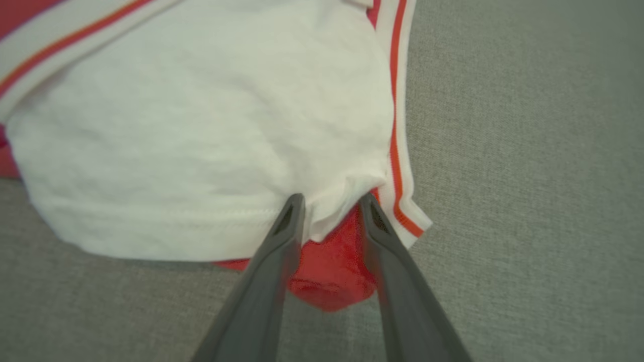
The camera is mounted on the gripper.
Of point <389, 62> and point <247, 236>, which has the smaller depth? Answer in JSON.
=> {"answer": "point <247, 236>"}
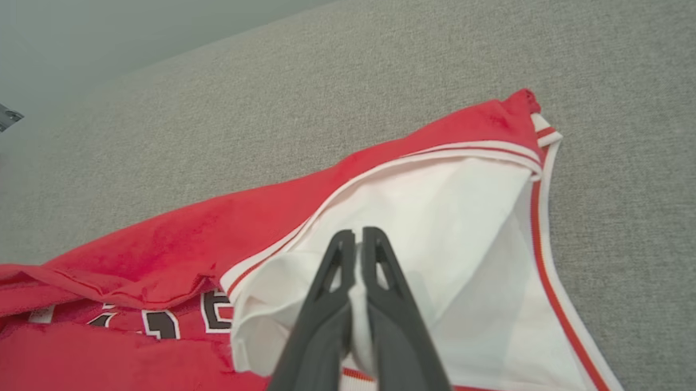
Of point <420, 88> and point <113, 53>, which has the smaller depth? Answer in JSON.
=> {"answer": "point <420, 88>"}
